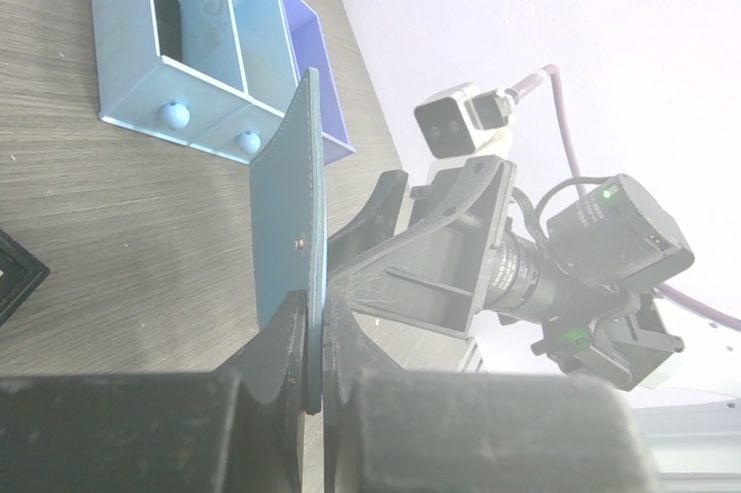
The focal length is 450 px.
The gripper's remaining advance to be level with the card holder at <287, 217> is 2 cm.
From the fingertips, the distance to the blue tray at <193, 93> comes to 20 cm.
